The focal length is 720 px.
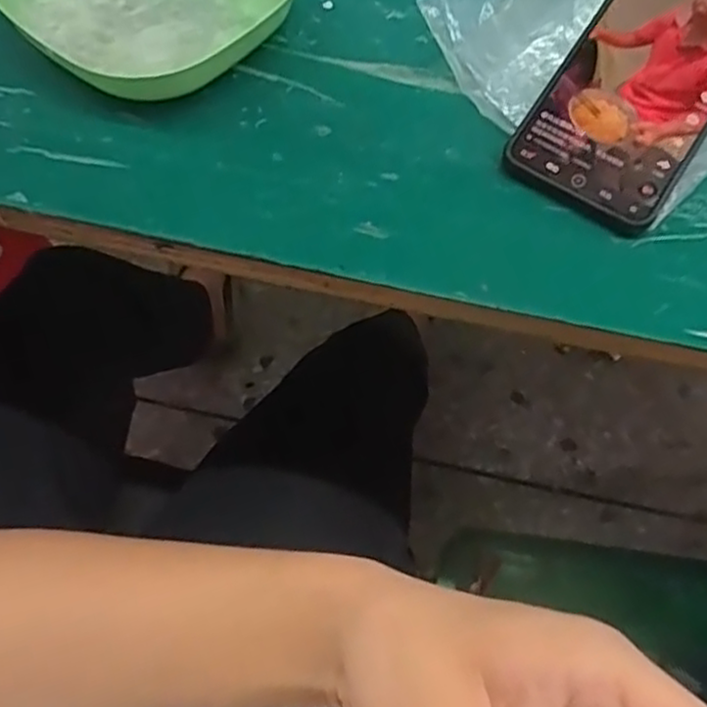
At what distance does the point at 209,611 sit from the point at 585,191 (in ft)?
0.814

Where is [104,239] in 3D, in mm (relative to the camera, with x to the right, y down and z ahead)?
(-118, -54, 338)

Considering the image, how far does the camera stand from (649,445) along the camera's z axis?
1147mm

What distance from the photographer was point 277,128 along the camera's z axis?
1.186 ft

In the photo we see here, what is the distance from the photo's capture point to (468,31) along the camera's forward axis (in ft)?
1.279

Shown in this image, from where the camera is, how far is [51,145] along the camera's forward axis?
352mm

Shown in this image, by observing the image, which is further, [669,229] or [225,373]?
[225,373]

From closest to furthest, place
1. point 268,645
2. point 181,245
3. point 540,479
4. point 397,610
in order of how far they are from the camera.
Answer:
point 397,610
point 268,645
point 181,245
point 540,479

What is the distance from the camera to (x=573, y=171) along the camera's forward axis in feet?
1.122

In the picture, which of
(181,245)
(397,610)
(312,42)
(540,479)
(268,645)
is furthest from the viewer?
(540,479)

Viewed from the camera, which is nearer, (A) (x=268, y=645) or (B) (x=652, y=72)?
(A) (x=268, y=645)

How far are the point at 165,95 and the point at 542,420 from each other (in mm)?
904

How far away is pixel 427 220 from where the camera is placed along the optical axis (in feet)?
1.117

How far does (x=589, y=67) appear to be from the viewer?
14.11 inches

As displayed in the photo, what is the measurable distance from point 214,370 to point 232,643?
2.861 ft

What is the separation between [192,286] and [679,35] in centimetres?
86.3

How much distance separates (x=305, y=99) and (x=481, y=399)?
835mm

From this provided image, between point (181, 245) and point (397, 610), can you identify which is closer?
point (397, 610)

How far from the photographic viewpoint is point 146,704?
262 mm

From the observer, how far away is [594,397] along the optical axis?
3.877 feet

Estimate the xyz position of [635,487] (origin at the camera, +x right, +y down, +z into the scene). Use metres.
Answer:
(0.429, 0.204, 1.099)

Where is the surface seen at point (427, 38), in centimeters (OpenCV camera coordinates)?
(4.2, -18.0, 40.8)

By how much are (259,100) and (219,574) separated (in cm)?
23.8
